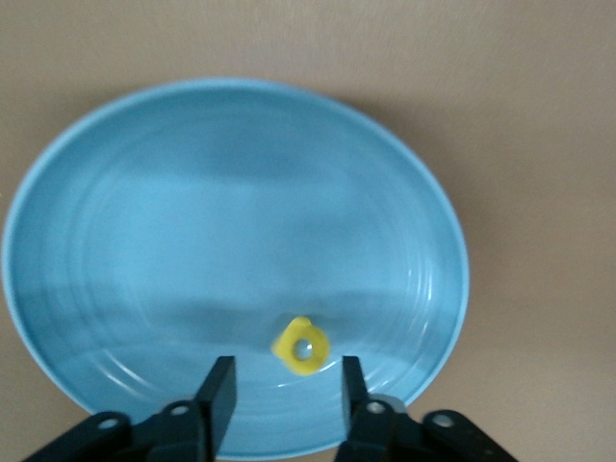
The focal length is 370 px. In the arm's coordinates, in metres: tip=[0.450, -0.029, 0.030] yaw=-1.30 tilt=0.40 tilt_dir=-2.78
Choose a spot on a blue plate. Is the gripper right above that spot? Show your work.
Blue plate: pixel (202, 214)
Where the gripper would land: (288, 331)
Offset right in the image ≈ -0.035 m
Offset up in the image ≈ 0.063 m
Image right, in the arm's axes = (cos(yaw), sin(yaw)) = (cos(-1.30), sin(-1.30)) = (0.267, -0.964)
Image up, in the arm's axes = (-sin(yaw), cos(yaw)) = (0.964, 0.267)
Move = offset right · image right + offset up · image up = -0.035 · (0.267, -0.964) + 0.063 · (0.964, 0.267) = (0.051, 0.051) m
New position = tip + move = (0.450, -0.029) + (0.051, 0.051) = (0.501, 0.022) m
Distance to move = √(0.051² + 0.051²) = 0.072 m
Lined up (within 0.02 m)? 0.072 ≥ 0.02, so no
